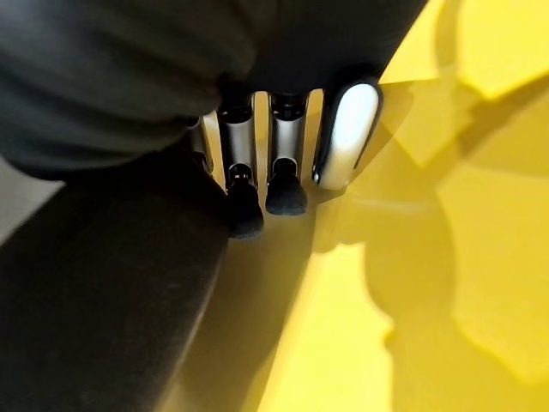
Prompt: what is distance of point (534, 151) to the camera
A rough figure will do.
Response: Roughly 0.10m from the viewpoint.

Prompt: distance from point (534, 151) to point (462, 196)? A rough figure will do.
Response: About 0.03m.

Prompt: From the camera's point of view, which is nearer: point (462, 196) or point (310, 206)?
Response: Closer: point (462, 196)

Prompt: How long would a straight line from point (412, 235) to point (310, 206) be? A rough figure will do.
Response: roughly 0.05m

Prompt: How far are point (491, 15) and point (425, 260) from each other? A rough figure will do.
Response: Just about 0.11m.

